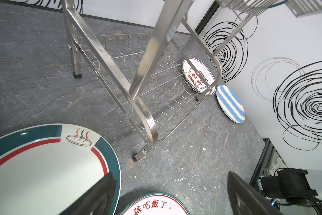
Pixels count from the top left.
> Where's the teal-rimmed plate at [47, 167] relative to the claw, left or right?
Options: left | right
left
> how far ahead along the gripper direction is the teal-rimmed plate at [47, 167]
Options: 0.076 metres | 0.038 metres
0.076 metres
